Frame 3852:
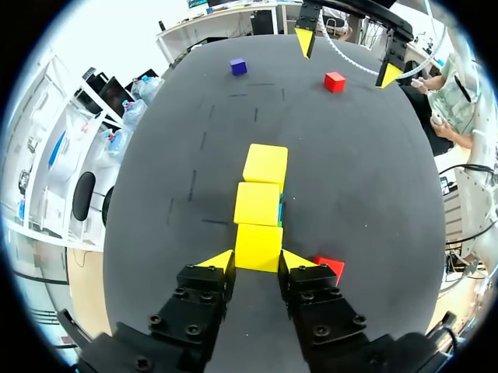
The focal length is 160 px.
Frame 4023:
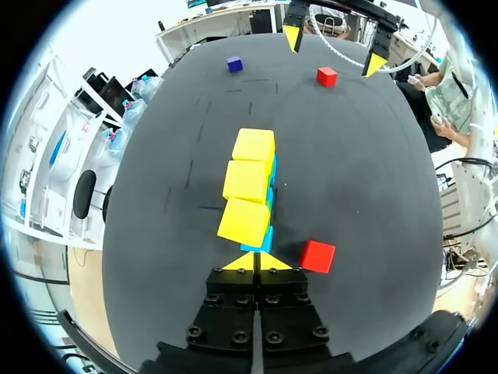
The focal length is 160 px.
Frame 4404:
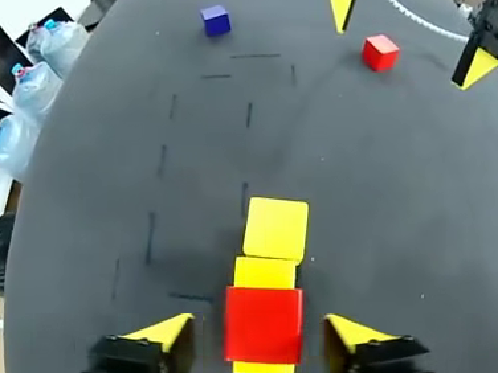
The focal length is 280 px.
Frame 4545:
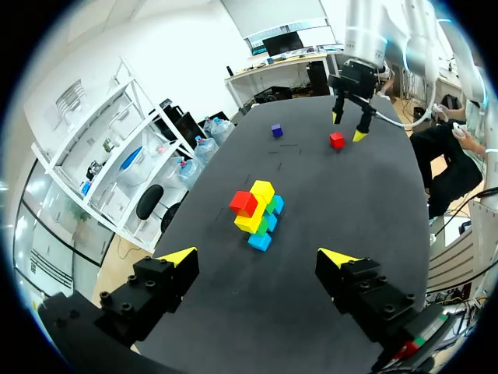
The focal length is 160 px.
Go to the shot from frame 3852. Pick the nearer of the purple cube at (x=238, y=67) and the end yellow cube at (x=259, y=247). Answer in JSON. {"estimate": "end yellow cube"}
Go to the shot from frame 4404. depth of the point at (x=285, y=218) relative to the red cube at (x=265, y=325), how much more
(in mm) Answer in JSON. {"estimate_mm": 45}
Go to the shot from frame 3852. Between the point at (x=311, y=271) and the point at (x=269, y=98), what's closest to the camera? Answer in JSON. {"estimate": "point at (x=311, y=271)"}
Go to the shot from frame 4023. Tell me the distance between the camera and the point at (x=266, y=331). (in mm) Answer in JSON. {"estimate_mm": 44}
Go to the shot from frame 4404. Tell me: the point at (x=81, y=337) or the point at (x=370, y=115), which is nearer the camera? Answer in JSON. {"estimate": "point at (x=81, y=337)"}
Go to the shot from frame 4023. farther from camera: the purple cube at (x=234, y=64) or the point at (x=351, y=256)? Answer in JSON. {"estimate": "purple cube at (x=234, y=64)"}
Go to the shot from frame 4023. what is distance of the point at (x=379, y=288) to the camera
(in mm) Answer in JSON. {"estimate_mm": 145}
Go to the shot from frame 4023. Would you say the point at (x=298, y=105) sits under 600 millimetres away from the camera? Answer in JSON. {"estimate": true}
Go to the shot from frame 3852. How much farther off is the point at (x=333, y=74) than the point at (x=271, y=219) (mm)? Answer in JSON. {"estimate_mm": 121}
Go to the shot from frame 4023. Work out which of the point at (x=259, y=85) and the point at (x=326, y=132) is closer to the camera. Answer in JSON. {"estimate": "point at (x=326, y=132)"}
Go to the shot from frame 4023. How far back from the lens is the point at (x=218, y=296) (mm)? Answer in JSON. {"estimate_mm": 64}
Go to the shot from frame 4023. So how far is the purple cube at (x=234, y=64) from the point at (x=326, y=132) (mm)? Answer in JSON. {"estimate_mm": 263}
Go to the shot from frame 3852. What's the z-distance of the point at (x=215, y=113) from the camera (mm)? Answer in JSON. {"estimate_mm": 268}
